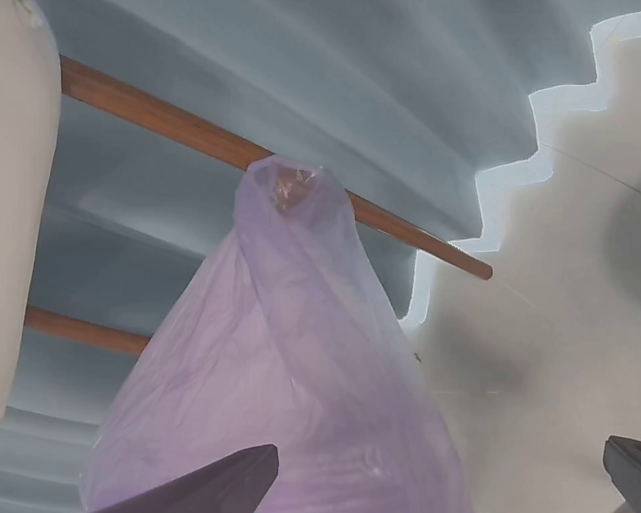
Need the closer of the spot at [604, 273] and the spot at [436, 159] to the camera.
the spot at [604, 273]
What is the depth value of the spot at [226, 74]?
about 341 millimeters
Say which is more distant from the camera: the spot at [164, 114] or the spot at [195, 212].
the spot at [195, 212]
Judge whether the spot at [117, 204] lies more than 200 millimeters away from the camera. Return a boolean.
true
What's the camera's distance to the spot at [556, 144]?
about 512 millimeters
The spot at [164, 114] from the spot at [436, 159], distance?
about 394 millimeters
